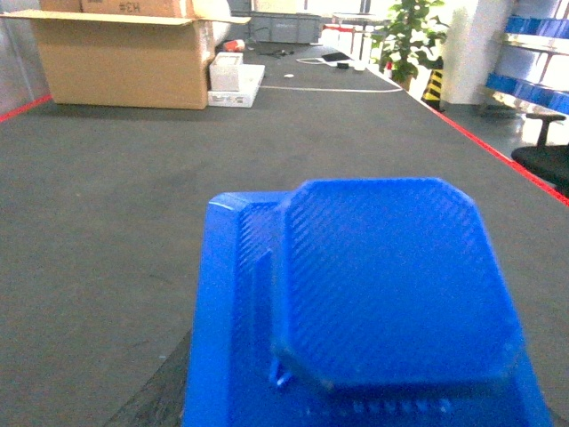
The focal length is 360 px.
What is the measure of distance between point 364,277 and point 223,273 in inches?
1.40

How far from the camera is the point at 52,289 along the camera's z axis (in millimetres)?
436

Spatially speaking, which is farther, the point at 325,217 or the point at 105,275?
the point at 105,275

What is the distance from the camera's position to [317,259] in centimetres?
7.0

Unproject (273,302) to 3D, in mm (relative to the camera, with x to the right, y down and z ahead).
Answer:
(-3, 15, 64)

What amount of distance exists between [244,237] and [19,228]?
607mm

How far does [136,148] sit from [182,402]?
876 mm

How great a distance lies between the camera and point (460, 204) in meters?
0.078

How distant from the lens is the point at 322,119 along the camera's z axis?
3.612ft

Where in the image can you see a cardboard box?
[120, 53]

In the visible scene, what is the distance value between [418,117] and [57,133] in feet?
3.419

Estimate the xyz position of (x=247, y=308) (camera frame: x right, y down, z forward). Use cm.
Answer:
(-1.0, 2.0, 8.1)

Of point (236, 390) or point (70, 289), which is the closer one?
point (236, 390)

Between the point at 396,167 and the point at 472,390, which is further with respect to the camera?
the point at 396,167

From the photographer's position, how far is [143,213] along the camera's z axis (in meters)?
0.597

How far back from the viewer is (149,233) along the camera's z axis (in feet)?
1.796

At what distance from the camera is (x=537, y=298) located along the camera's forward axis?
1.516 ft

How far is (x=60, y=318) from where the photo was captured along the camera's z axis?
1.307 feet
